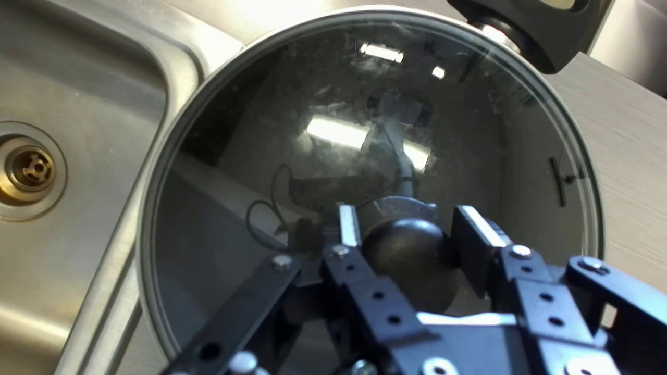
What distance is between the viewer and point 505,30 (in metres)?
0.21

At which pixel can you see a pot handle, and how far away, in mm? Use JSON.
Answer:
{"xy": [542, 31], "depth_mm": 205}

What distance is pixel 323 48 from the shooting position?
0.21 meters

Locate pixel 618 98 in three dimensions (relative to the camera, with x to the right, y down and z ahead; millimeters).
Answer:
(244, -79, 330)

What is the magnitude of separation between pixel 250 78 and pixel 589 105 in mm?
290

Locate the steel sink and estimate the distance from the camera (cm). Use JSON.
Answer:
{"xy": [103, 130], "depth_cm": 43.7}

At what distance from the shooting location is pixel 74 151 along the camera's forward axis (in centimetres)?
43.8

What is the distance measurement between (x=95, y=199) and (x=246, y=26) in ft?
0.96

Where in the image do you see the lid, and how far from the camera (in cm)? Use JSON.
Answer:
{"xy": [334, 88], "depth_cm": 22.1}

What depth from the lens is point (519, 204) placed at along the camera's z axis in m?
0.23

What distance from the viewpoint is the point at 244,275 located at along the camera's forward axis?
0.22 meters

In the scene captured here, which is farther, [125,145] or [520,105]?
[125,145]

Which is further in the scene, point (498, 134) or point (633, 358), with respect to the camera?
point (498, 134)

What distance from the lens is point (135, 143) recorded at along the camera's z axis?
44.1 centimetres

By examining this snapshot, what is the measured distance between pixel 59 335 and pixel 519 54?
1.756 ft

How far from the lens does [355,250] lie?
0.418ft

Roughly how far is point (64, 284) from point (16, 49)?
268 mm

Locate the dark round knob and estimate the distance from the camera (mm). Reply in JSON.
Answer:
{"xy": [412, 255], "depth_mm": 160}

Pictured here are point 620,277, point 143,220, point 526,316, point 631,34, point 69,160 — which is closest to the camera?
point 526,316

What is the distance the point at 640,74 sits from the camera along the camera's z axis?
1.22 metres

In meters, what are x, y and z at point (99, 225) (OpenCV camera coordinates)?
(-0.275, 0.042, 0.447)
